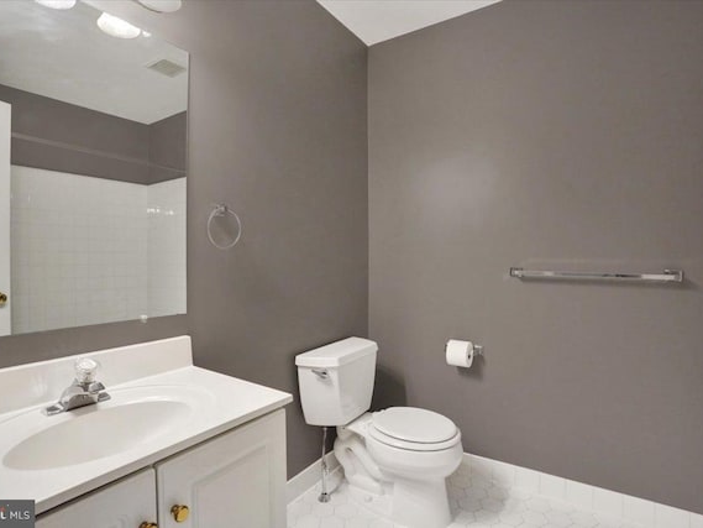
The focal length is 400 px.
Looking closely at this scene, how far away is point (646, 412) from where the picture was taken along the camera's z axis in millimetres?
1794

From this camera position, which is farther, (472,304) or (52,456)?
(472,304)

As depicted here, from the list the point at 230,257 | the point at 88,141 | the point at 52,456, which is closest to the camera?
the point at 52,456

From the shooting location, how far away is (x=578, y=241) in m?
1.92

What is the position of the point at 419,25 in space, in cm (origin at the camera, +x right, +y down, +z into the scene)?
(38, -135, 228)

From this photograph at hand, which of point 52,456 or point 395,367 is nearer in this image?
point 52,456

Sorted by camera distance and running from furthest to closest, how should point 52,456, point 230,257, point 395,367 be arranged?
1. point 395,367
2. point 230,257
3. point 52,456

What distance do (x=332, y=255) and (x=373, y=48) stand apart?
4.40 feet

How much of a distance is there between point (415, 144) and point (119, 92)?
5.12 ft

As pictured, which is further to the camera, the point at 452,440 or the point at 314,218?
the point at 314,218

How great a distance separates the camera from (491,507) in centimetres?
194

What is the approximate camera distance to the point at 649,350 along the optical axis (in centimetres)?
179

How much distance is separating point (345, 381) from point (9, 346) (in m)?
1.26

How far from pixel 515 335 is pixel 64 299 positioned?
6.32 ft

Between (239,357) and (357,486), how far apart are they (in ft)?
3.17

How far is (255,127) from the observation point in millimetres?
1703

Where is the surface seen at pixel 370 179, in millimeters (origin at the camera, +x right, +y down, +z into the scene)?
(115, -525, 2508)

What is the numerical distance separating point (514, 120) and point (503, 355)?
47.7 inches

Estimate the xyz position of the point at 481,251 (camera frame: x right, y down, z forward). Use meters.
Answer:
(0.69, -0.07, 2.16)

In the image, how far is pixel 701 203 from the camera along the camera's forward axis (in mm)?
1685

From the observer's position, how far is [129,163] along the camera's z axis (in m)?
1.28

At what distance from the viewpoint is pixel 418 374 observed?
2.35 m

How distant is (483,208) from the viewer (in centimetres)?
215
